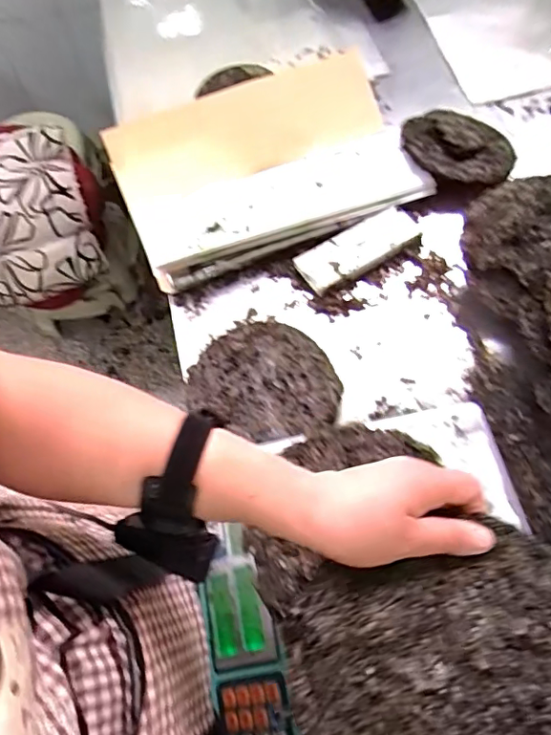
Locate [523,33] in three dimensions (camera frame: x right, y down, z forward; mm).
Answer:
(491, -659, 1059)

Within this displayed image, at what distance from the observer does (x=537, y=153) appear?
37.39 inches

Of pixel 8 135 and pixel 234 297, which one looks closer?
pixel 234 297

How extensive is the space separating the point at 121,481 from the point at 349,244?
1.985 feet

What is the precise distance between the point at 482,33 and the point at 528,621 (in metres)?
1.142

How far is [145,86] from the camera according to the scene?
1.261 meters

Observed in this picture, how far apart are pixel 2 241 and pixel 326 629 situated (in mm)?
1097

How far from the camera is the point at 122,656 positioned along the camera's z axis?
0.328 metres

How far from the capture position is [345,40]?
3.673 feet

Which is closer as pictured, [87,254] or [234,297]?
[234,297]

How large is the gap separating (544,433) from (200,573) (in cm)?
54.1

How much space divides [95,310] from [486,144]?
1.019m

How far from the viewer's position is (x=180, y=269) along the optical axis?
81.6cm

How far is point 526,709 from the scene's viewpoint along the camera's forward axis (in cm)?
29.9

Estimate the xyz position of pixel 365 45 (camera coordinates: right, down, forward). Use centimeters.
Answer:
(18.8, -67.6, 112.1)

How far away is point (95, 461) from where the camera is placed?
0.329 m

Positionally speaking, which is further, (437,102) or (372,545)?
(437,102)

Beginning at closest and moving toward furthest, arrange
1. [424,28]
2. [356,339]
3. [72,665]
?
1. [72,665]
2. [356,339]
3. [424,28]

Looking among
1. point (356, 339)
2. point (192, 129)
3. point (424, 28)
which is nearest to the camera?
point (356, 339)

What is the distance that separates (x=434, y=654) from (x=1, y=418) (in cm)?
29.1

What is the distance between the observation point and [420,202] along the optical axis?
87.8 centimetres

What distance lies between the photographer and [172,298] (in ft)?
2.764

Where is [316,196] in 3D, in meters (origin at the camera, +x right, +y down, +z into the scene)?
(0.066, -0.275, 0.861)
